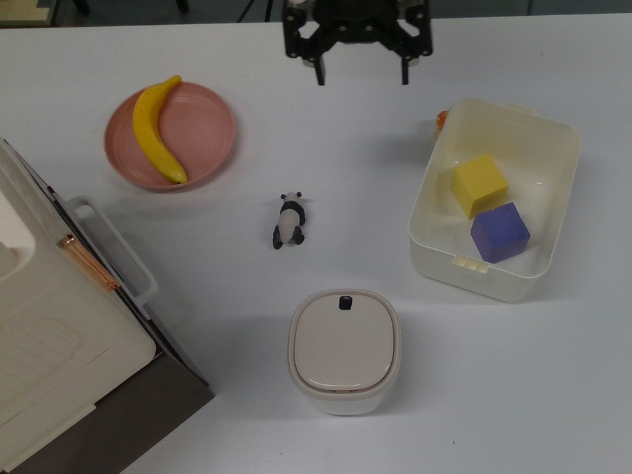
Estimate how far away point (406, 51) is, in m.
0.630
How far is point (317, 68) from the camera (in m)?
0.654
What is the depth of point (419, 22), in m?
0.596
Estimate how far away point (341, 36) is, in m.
0.603
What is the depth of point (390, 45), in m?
0.616
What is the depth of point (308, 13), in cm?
59.7
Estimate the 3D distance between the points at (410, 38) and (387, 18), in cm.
5.2
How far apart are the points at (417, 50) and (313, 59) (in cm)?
10.8
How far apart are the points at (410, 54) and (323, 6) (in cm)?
10.9
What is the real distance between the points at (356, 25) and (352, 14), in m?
0.044
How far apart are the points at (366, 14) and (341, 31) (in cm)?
4.7
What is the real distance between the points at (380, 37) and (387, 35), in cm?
0.7
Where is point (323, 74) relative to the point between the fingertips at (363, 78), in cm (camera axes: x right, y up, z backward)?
-4.3, 0.3, 0.7
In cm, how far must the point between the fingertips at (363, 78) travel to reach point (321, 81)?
4.8
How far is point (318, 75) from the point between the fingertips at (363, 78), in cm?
5.1
